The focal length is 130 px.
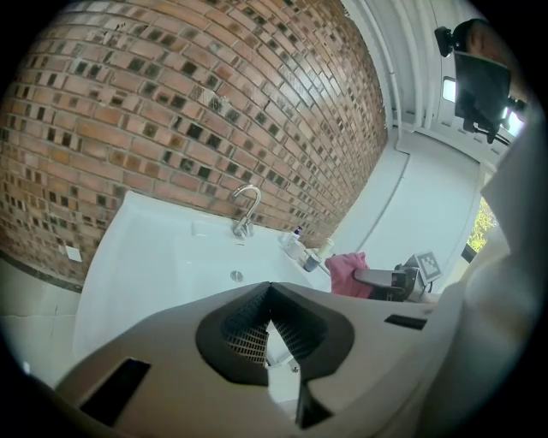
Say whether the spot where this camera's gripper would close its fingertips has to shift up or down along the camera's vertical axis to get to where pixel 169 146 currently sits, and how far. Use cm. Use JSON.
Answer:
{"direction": "up", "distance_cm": 29.4}

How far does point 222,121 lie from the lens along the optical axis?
397 mm

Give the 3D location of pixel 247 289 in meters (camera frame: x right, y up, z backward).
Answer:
(-0.018, -0.057, -0.091)

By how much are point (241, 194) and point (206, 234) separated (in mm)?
246

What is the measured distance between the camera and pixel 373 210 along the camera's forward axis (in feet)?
4.428

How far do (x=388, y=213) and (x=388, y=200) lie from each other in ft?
0.536

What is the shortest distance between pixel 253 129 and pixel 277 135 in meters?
0.124

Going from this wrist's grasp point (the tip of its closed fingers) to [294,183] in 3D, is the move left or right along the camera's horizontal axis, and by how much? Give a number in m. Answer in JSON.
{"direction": "right", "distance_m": 0.129}

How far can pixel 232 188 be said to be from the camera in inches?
22.51

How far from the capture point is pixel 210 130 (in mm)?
393

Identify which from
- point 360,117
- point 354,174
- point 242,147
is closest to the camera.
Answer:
point 242,147

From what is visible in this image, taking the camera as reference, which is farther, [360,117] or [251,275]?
[360,117]

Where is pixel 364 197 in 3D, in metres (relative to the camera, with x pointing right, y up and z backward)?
(1.210, 0.245, -1.461)

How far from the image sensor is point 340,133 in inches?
29.28

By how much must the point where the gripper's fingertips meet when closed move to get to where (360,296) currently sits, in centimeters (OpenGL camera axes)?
(16.8, -10.5, -8.9)

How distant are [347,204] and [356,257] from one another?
4.502 feet

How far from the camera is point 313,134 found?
64.0 cm

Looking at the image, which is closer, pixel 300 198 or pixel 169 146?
pixel 169 146

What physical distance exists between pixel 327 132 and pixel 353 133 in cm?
35.6

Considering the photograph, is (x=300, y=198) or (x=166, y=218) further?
(x=300, y=198)

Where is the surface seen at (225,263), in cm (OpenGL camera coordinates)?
(-18.6, -19.5, -48.7)

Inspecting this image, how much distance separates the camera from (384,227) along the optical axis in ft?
4.024

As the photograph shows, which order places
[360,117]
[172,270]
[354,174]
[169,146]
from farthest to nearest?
[354,174] → [360,117] → [169,146] → [172,270]

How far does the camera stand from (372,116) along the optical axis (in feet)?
2.792

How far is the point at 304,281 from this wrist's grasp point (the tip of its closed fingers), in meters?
0.645

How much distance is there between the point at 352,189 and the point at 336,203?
0.286 metres

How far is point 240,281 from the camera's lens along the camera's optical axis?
471mm
